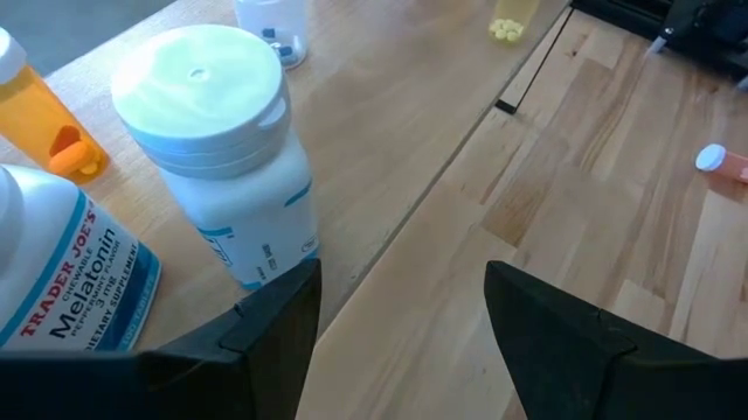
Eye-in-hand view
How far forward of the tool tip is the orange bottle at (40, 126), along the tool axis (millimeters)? 48 millimeters.
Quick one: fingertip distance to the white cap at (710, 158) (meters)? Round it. 0.43 meters.
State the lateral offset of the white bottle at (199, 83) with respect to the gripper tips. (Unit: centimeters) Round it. 5 centimeters left.
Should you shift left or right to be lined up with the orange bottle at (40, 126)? Left.
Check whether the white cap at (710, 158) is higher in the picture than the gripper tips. Yes.
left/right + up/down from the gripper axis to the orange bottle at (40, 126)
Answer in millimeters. 138 millimeters left; 38 millimeters up.
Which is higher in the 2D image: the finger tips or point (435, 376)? The finger tips.
